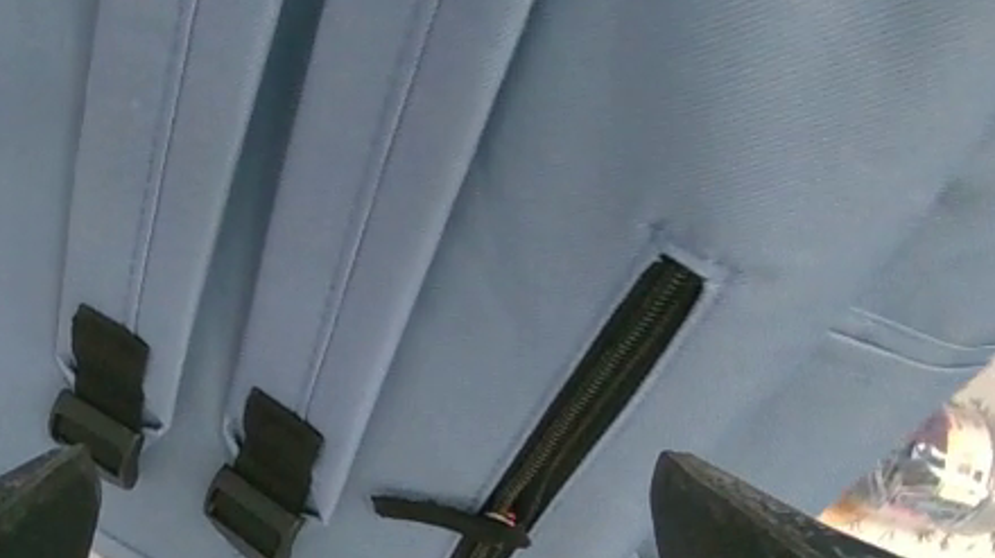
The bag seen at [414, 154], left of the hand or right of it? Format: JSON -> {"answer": "right"}
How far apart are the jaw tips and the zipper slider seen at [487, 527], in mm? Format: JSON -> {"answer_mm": 117}
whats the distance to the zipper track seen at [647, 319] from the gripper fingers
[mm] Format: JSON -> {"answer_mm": 91}
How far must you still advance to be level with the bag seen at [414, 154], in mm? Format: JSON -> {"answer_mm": 83}
